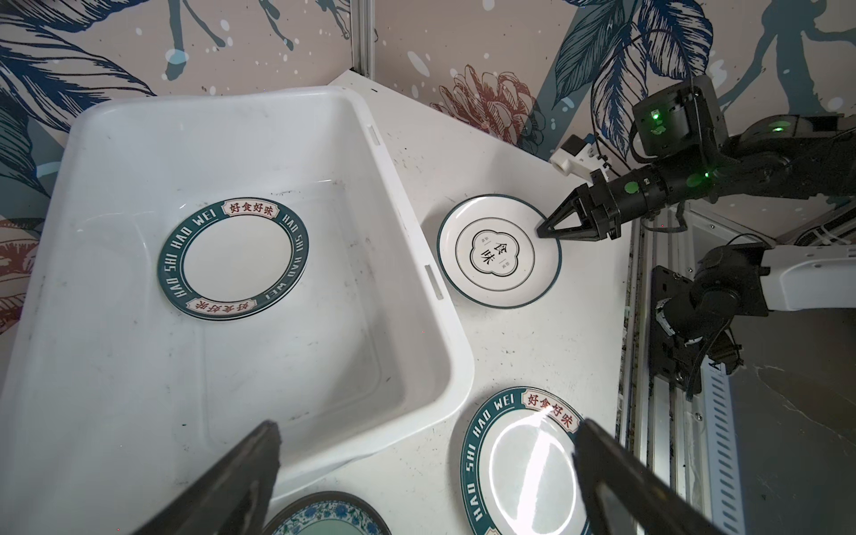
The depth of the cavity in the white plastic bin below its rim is 143 millimeters.
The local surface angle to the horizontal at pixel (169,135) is 82°.
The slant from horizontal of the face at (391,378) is 4°.
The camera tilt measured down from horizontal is 58°.
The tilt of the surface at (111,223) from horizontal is 90°.
